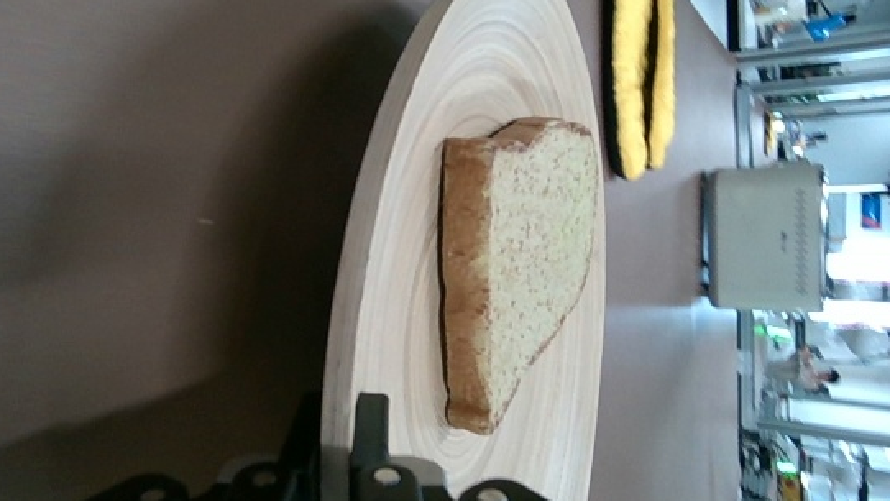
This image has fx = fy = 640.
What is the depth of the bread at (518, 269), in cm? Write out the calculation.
True span: about 11.4 cm
Endpoints: (515, 389), (522, 118)
Span in pixels = sqrt((522 - 515)^2 + (389 - 118)^2) = 271 px
Distance from the camera = focal length * true span / span in pixels = 640 * 11.4 / 271 = 26.9 cm
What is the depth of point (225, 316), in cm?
19.3
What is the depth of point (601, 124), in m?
0.551
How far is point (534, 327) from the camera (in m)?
0.279
